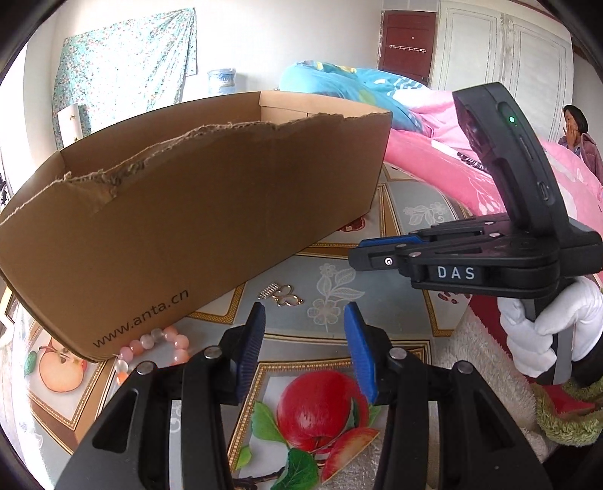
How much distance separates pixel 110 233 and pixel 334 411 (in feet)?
0.469

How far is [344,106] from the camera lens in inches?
8.14

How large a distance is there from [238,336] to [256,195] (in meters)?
0.078

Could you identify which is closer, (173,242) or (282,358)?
(173,242)

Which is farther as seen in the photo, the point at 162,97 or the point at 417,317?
the point at 162,97

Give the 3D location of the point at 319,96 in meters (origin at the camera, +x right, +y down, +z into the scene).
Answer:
(0.020, -0.182, 0.224)

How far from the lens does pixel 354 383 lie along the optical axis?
119 mm

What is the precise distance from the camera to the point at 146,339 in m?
0.119

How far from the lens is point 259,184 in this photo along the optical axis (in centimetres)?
12.6

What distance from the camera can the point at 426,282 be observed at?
0.118 meters

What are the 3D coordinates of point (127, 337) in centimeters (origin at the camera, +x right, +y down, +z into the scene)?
(-11.3, 5.4, 11.2)

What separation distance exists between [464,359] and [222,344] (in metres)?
0.164

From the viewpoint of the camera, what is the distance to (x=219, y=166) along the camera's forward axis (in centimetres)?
10.0

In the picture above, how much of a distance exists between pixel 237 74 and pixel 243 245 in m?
2.324

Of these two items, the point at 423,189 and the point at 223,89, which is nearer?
the point at 423,189

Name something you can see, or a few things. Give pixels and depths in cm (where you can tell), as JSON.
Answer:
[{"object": "pink beaded bracelet", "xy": [166, 345]}, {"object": "torn-rimmed brown cardboard box", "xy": [211, 211], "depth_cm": 11.3}, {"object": "fruit-and-flower patterned tablecloth", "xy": [407, 211], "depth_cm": 24.8}, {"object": "small gold-coloured openwork pendant", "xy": [288, 296], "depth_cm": 16.4}]

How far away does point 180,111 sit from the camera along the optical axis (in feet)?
0.757

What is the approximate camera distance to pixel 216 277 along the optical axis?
145 mm
